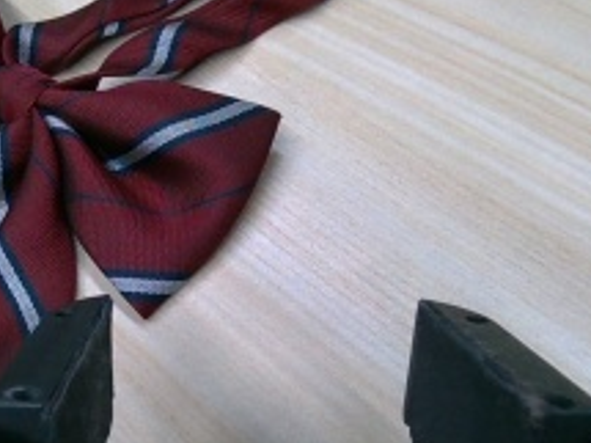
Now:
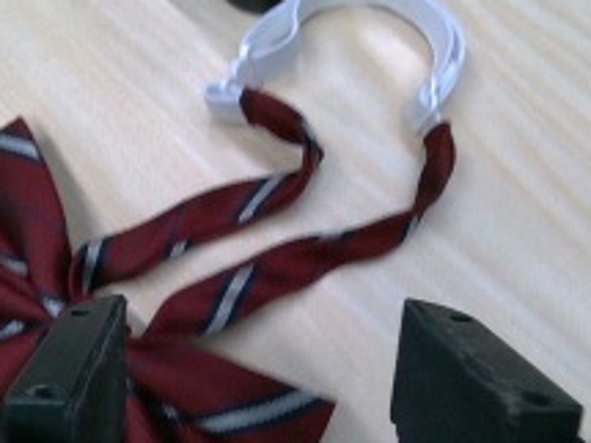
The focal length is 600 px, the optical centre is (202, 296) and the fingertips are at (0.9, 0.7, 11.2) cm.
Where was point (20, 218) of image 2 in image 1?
out of view
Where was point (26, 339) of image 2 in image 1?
out of view
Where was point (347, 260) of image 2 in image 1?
[281, 18]
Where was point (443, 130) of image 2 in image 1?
out of view
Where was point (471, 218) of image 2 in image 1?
out of view
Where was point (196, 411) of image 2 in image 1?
[139, 133]
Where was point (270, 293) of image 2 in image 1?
[206, 46]
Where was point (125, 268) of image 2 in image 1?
[60, 50]
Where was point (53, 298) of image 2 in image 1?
out of view
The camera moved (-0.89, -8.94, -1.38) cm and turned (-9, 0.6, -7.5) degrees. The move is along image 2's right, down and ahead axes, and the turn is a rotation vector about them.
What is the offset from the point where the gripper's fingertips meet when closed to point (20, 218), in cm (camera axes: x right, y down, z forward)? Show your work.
Same point in image 1: out of view, so can't triangulate
Depth ≈ 16.0 cm
Right of the camera = (x - centre x) · depth / focal length = (20 - 202) · 16.0 / 600 = -4.9 cm
Down from the camera = (y - centre y) · depth / focal length = (218 - 296) · 16.0 / 600 = -2.1 cm
From the fingertips = (right, down, depth) - fingertips = (-4.9, -2.1, 16.0) - (0.9, 0.7, 11.2) = (-5.8, -2.8, 4.8) cm
If I closed now, would that point be between the fingertips? no
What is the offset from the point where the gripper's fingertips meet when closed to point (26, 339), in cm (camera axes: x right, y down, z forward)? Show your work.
Same point in image 1: out of view, so can't triangulate
Depth ≈ 15.6 cm
Right of the camera = (x - centre x) · depth / focal length = (26 - 202) · 15.6 / 600 = -4.6 cm
Down from the camera = (y - centre y) · depth / focal length = (339 - 296) · 15.6 / 600 = 1.1 cm
From the fingertips = (right, down, depth) - fingertips = (-4.6, 1.1, 15.6) - (0.9, 0.7, 11.2) = (-5.5, 0.4, 4.4) cm
If I closed now, would that point be between the fingertips? no
